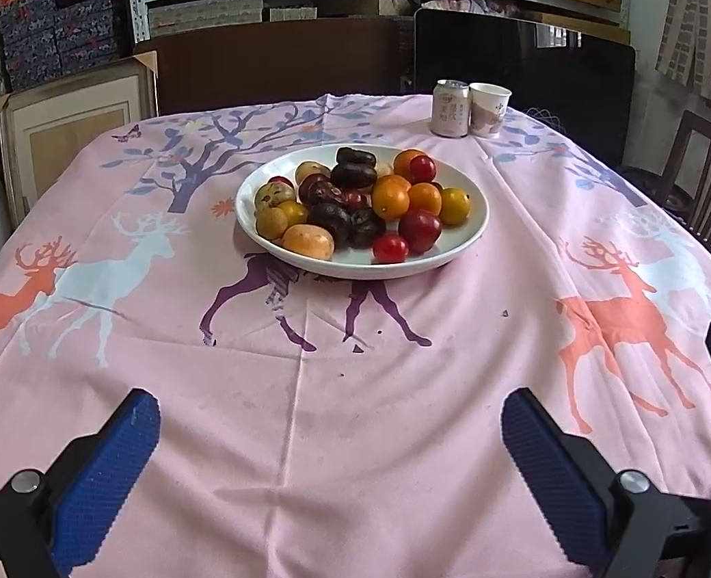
Find the real distance, not the image one, between the spot at pixel (87, 18) and the spot at pixel (99, 75). (Unit: inches) Number only.
=> 10.7
Identify the one closer to the camera: the spot at pixel (148, 272) or the spot at pixel (90, 325).
=> spot at pixel (90, 325)
Assess if the spot at pixel (498, 408) is at a larger distance from the camera than the spot at pixel (99, 75).
=> no
If you measured from the camera, would the spot at pixel (499, 84) or the spot at pixel (530, 172) be closer?
=> spot at pixel (530, 172)
Estimate the camera's range to the spot at pixel (87, 18). (Unit: inches) Number only.
=> 40.5
What's the distance between the spot at pixel (498, 408) and the spot at pixel (499, 84)? (Unit: inches) Number only.
=> 53.5
